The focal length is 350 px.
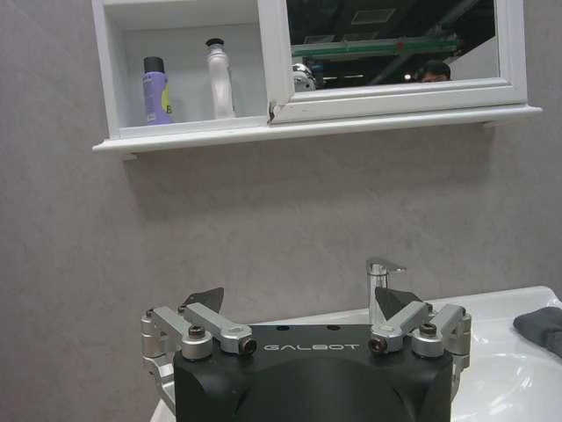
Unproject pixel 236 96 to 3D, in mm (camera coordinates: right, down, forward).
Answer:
(-93, -240, 694)

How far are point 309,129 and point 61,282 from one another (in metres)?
0.575

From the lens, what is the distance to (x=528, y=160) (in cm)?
75.4

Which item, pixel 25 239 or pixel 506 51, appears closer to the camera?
pixel 506 51

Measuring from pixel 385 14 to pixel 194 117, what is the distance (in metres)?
0.407

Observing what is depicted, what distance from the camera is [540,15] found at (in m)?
0.736

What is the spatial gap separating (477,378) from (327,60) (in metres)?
0.636

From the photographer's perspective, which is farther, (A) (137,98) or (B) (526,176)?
(B) (526,176)

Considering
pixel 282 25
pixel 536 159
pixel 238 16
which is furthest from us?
pixel 536 159

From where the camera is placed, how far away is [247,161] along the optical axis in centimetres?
70.1

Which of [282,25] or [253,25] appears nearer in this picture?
[282,25]

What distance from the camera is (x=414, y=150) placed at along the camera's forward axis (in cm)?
72.9

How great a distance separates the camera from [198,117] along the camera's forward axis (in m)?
0.689

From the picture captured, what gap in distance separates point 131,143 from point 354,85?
405 mm

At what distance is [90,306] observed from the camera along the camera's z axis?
697 millimetres

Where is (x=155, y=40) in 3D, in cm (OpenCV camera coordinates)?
(-24.8, -34.4, 67.1)

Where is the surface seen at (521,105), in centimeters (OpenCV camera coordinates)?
(44.0, -20.3, 63.3)

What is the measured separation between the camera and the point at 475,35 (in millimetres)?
644

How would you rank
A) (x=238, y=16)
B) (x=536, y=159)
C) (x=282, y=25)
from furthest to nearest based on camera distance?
(x=536, y=159), (x=238, y=16), (x=282, y=25)

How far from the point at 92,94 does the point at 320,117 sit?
1.470 ft

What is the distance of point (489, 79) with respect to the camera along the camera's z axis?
2.059 ft

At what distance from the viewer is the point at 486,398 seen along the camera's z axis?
603 mm

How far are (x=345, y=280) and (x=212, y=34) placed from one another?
0.568 meters
